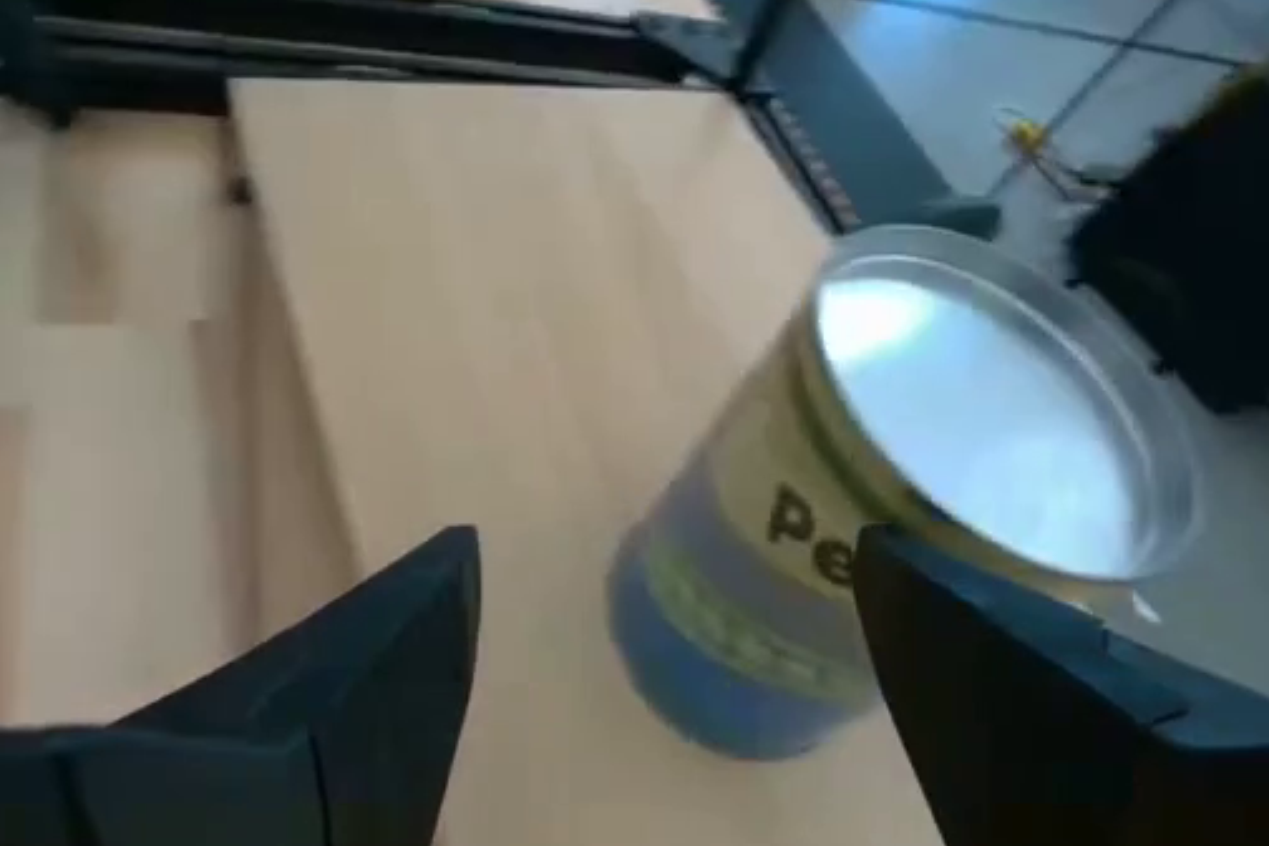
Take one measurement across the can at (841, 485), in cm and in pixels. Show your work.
Physical size ≈ 11.5 cm
Endpoints: (611, 600), (1123, 346)
Apparent size = √((1123 − 611)² + (600 − 346)²) = 572 px
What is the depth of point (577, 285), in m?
0.26
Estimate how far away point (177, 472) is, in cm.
22.8
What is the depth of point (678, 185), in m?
0.30
